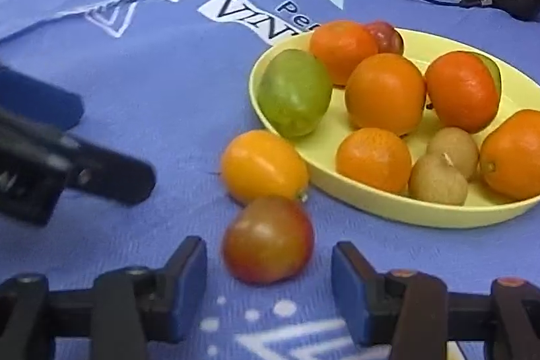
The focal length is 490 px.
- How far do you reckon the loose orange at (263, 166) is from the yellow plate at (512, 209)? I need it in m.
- Around 0.106 m, point to point.
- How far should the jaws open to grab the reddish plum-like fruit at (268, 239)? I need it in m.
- Just about 0.031 m.
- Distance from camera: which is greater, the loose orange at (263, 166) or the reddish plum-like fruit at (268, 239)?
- Probably the loose orange.
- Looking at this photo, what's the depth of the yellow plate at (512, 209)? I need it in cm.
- Somewhere near 18.5 cm.
